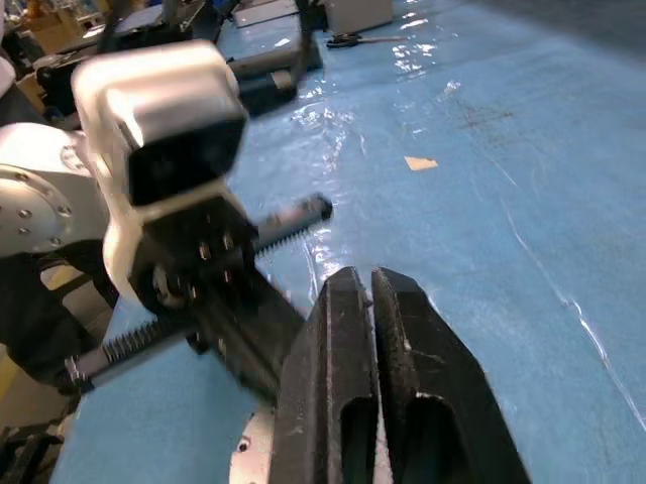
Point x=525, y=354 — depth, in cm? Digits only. 20.9
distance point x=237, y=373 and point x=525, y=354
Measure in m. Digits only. 0.156
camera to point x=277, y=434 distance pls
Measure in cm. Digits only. 5.9
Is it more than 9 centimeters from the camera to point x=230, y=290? Yes.
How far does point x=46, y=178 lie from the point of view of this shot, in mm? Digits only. 183
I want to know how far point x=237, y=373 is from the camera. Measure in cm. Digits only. 13.3
